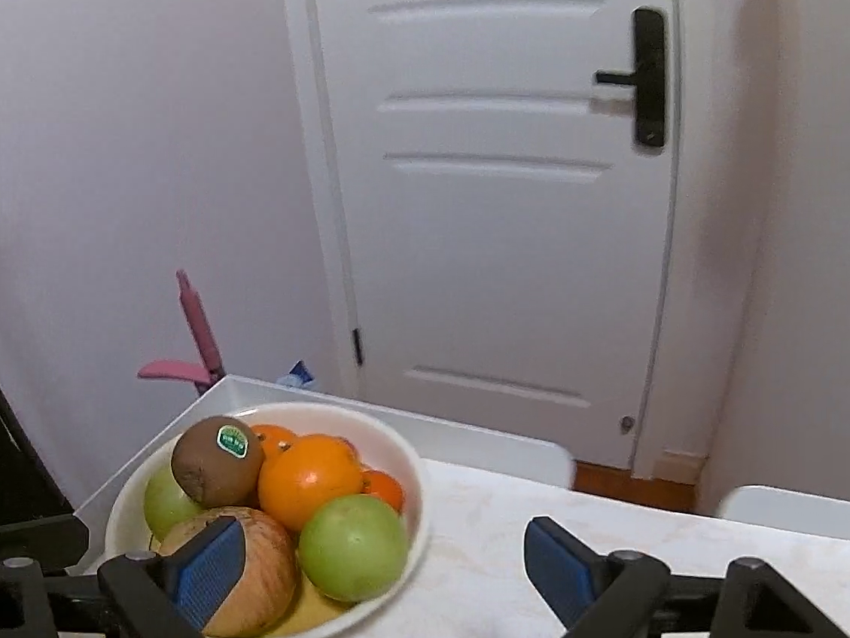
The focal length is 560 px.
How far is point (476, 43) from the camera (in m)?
0.963
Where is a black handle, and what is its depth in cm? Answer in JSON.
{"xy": [646, 77], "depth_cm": 84.2}
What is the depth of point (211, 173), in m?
1.002
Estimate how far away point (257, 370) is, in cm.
127.0
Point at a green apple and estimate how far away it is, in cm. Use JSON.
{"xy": [354, 543], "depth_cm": 25.8}
